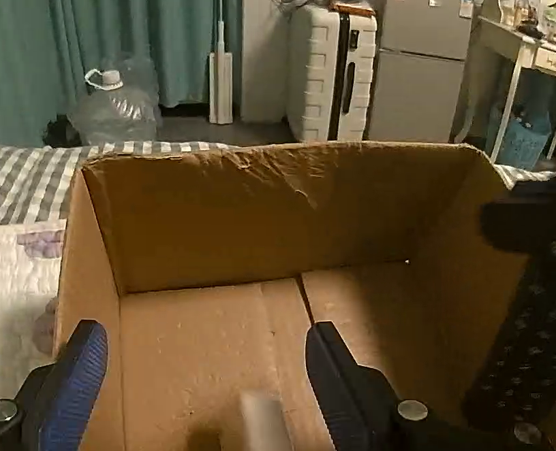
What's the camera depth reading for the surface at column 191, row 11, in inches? About 68.5 inches.
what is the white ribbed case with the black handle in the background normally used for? carrying clothes and belongings when travelling
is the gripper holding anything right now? doesn't look like it, the fingers are open
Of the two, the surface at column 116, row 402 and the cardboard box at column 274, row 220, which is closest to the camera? I'd say the surface at column 116, row 402.
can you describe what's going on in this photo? a gripper's two dark fingers are reaching into an open brown box, with a blurry pale object near the bottom edge of the view. the box sits on a surface with checked and quilted fabric. behind it there's a room with teal curtains, a large plastic bottle, a white suitcase and a grey fridge.
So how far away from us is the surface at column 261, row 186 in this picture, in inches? Around 7.7 inches.
